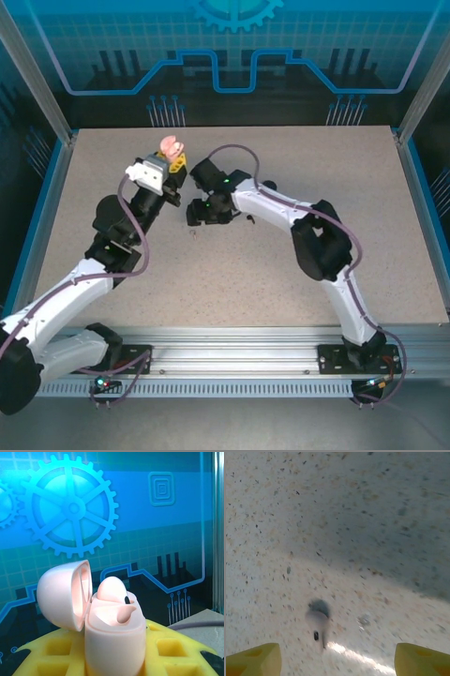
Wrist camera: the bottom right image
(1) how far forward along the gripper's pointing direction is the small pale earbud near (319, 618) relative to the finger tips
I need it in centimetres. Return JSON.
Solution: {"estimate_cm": 4.6}
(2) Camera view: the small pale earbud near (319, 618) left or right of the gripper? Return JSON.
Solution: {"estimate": "left"}
